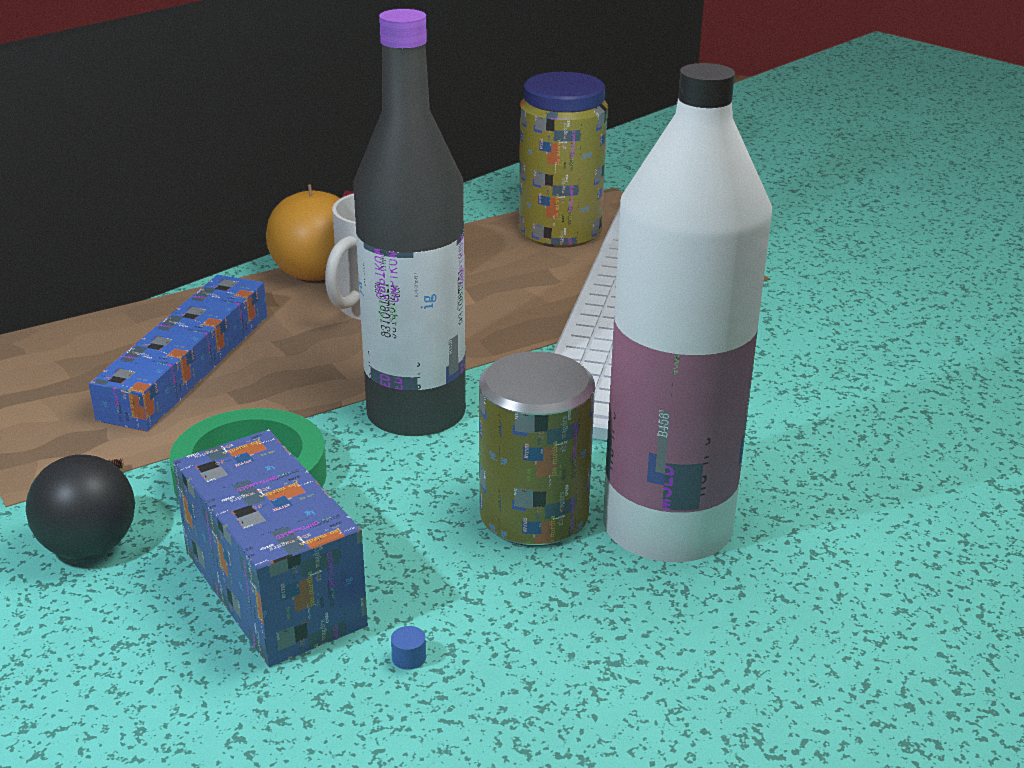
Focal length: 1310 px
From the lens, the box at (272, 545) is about 74.4 centimetres away.
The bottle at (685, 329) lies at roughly 76.3 centimetres from the camera.
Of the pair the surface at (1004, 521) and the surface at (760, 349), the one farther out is the surface at (760, 349).
